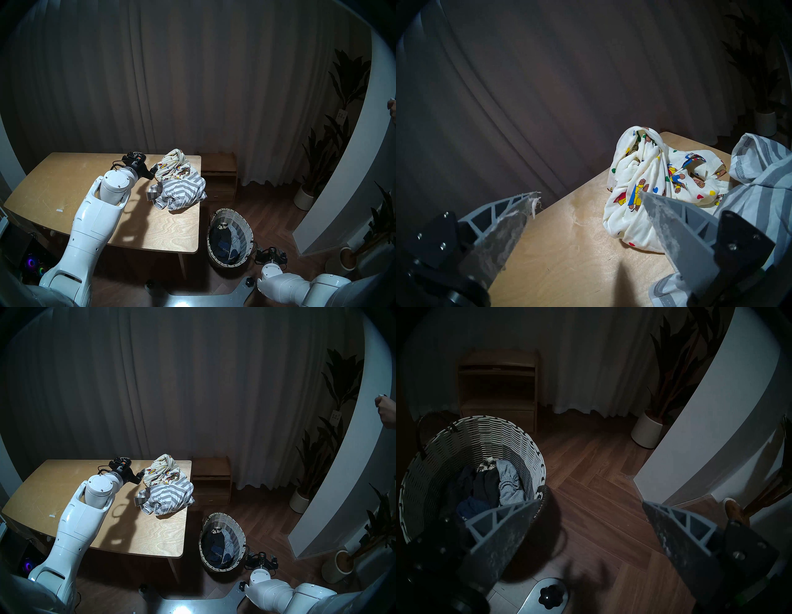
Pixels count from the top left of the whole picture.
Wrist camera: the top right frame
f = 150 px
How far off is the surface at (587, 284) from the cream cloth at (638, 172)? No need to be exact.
20 centimetres
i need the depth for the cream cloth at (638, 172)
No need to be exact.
23 centimetres
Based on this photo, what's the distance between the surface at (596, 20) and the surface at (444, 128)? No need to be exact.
103 centimetres
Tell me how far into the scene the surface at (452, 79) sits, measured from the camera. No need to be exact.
63 centimetres
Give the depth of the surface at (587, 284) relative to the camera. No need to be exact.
21 centimetres
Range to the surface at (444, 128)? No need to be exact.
68 centimetres
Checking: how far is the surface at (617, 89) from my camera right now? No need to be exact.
90 centimetres
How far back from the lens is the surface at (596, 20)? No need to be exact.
75 centimetres
